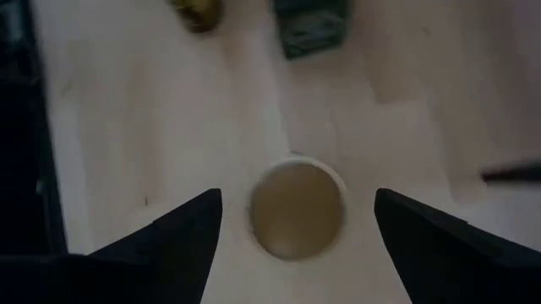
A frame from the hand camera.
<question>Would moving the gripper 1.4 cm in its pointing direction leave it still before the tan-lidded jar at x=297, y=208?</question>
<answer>Yes</answer>
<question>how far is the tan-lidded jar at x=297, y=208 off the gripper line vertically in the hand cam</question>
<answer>2.1 cm down</answer>
